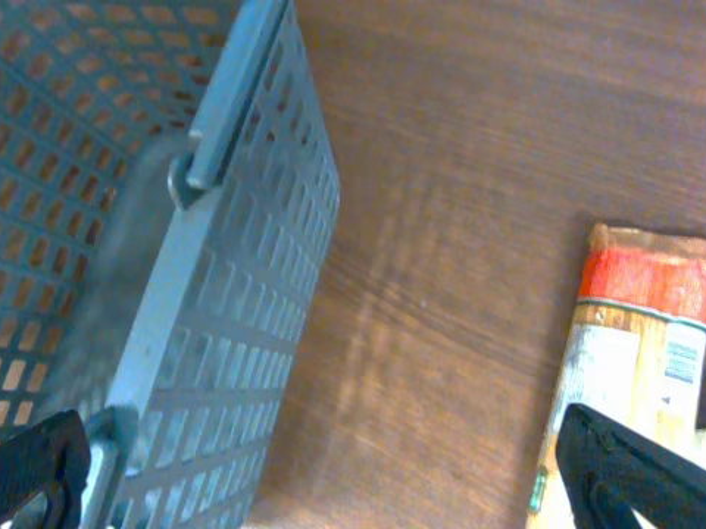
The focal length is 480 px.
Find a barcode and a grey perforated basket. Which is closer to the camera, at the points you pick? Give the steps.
Barcode: at (683, 354), depth ≈ 32.8 cm
Grey perforated basket: at (62, 293), depth ≈ 45.3 cm
Compare the depths: 32.8 < 45.3
Answer: barcode
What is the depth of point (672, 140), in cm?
39.8
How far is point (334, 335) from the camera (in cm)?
43.0
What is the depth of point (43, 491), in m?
0.080
